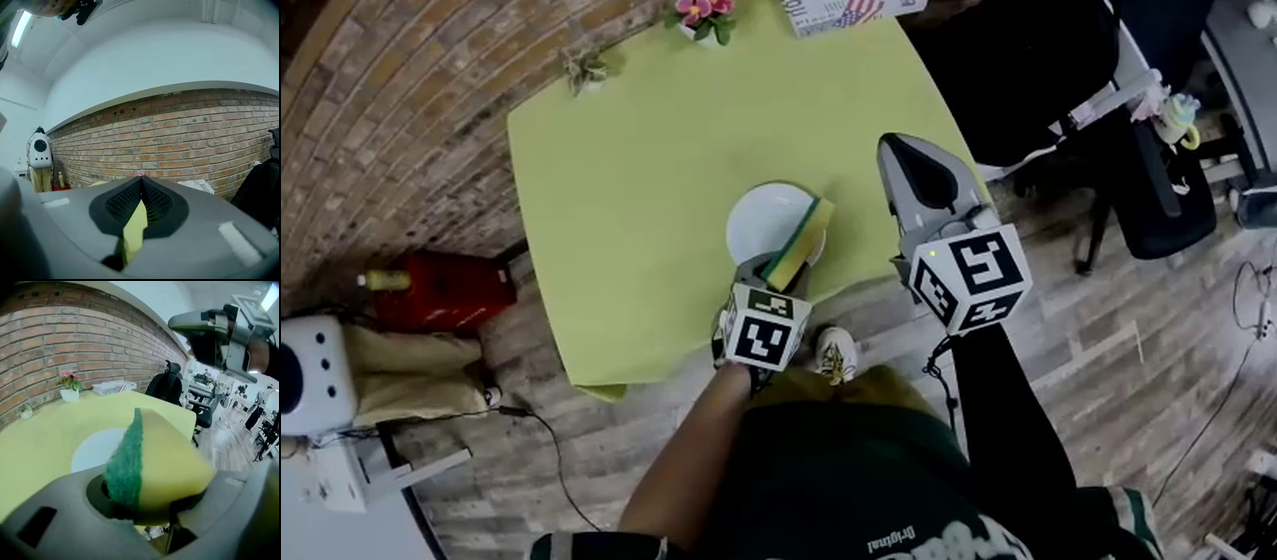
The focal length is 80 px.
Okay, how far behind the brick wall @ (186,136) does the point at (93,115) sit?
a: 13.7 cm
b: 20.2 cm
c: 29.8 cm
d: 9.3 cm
c

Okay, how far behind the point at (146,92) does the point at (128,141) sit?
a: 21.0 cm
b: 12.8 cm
b

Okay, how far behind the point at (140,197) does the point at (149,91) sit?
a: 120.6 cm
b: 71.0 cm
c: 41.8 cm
c

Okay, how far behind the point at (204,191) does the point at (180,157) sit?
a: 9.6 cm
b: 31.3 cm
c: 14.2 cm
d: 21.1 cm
d

